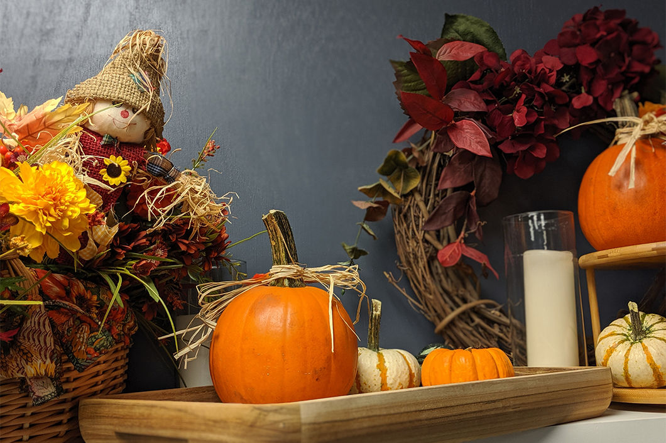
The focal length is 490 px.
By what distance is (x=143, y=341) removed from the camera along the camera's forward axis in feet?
2.57

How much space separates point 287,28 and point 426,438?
810 mm

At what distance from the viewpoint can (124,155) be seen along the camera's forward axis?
2.12 ft

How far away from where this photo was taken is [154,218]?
66 cm

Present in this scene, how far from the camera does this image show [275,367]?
53 cm

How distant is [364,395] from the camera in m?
0.43

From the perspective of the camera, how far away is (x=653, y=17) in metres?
1.07

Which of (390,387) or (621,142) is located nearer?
(390,387)

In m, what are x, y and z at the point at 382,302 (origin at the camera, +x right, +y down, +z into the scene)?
(0.10, 0.16, 0.96)

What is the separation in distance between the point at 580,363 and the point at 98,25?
41.5 inches

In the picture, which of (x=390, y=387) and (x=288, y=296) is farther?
(x=390, y=387)

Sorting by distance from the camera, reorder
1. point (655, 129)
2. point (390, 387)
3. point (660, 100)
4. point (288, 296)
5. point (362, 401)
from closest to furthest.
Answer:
point (362, 401) → point (288, 296) → point (390, 387) → point (655, 129) → point (660, 100)

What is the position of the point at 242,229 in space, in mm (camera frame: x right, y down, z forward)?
(-169, 14, 908)

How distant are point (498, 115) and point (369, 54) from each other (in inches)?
11.8

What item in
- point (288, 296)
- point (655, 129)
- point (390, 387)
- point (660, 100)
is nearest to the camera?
point (288, 296)

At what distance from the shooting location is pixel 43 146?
0.54 metres

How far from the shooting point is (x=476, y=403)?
20.0 inches

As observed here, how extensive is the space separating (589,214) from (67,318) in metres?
0.84

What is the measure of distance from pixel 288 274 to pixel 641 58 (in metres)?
0.84

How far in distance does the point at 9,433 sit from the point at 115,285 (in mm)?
185

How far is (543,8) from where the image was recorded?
3.56 ft

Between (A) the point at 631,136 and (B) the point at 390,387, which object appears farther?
(A) the point at 631,136

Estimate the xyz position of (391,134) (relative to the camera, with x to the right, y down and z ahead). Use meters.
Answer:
(0.12, -0.18, 1.01)
